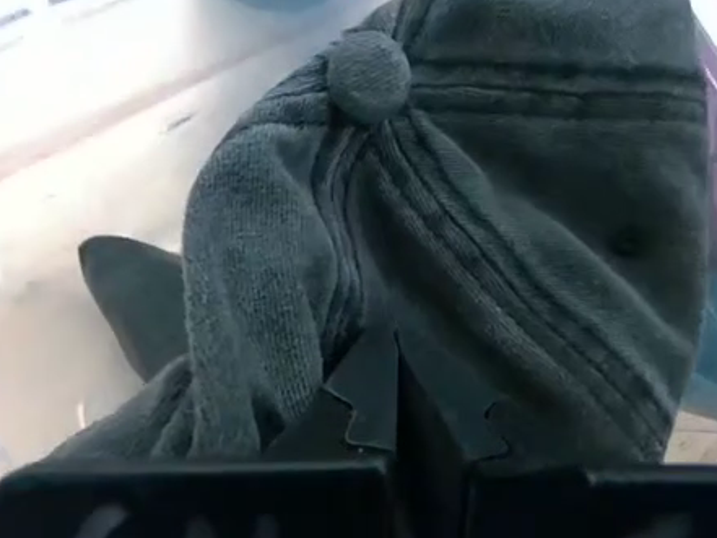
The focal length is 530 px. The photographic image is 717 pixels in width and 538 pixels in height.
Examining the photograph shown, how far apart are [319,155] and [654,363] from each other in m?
0.084

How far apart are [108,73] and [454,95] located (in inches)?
7.20

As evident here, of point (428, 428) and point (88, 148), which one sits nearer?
point (428, 428)

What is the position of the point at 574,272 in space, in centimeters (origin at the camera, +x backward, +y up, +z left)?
(-11.2, -0.1, -4.6)

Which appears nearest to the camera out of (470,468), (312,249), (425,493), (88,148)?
(470,468)

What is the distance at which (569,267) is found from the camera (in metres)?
0.112

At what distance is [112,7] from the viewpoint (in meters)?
0.237

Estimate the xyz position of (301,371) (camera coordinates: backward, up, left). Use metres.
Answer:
(-0.093, -0.018, 0.010)

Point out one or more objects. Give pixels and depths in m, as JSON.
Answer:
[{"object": "dark grey cap", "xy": [483, 244], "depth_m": 0.109}]

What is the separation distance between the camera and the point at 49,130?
220 mm

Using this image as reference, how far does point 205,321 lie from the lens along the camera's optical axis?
0.093 metres

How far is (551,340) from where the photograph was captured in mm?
108

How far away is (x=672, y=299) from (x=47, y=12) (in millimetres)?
264

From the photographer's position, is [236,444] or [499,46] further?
[499,46]

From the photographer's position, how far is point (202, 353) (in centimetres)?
9.2

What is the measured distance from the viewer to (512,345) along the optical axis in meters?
0.107

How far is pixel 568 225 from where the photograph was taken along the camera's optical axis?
0.119 m

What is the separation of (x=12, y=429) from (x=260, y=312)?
16.7 cm
